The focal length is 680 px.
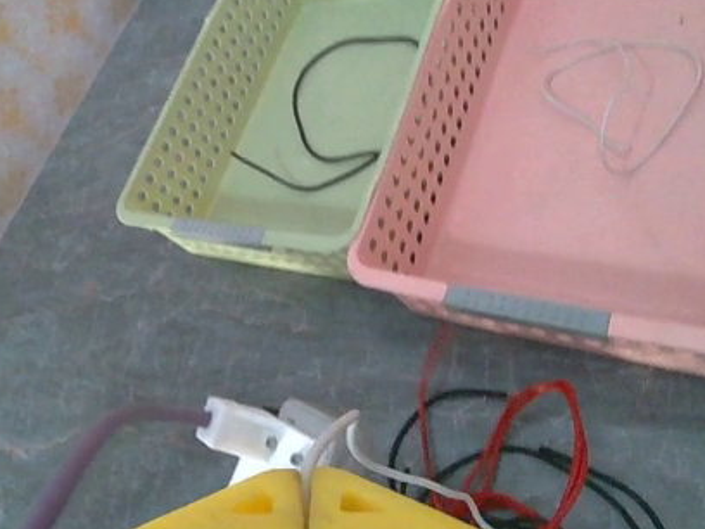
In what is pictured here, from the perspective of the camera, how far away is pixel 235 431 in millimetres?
295

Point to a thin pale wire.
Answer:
(446, 493)

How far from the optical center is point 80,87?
0.82m

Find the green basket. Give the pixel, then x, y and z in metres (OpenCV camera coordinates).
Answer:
[204,116], at (-0.122, -0.122, 0.548)

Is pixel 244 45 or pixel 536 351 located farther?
pixel 244 45

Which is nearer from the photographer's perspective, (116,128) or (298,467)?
(298,467)

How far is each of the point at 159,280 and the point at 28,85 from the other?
371 millimetres

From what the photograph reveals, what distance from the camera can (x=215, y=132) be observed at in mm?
559

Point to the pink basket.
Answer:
(486, 82)

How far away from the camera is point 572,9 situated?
0.49 metres

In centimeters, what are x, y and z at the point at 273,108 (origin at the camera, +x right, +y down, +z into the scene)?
(-6.9, -13.7, 58.5)

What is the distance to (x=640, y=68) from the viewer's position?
0.45 meters

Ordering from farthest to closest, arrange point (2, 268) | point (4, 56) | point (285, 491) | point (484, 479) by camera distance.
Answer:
point (4, 56)
point (2, 268)
point (484, 479)
point (285, 491)

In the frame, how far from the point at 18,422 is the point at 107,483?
0.412ft

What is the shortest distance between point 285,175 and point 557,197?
21.5cm

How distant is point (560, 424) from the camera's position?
0.38m

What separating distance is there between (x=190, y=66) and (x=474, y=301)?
323 millimetres

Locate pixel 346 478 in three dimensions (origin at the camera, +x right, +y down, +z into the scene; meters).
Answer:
(-0.001, 0.028, 0.088)

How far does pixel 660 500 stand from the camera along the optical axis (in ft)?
1.13

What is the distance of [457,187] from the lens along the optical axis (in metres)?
0.47
